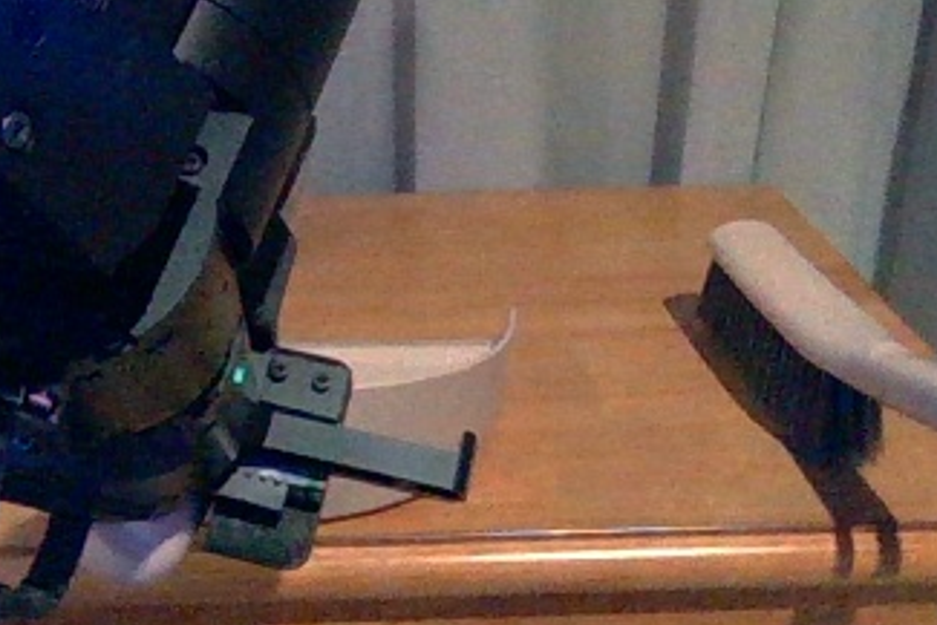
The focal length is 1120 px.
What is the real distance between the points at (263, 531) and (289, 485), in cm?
1.5
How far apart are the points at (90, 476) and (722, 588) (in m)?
0.33
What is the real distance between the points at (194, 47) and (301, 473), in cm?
13.9
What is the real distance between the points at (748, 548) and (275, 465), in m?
0.25
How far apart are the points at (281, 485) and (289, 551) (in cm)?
1.9
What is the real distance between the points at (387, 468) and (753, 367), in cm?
28.6
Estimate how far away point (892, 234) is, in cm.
84.5
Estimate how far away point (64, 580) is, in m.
0.26
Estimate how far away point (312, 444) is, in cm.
30.2
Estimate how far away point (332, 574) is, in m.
0.46
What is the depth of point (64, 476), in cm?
25.2
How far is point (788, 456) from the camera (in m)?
0.49
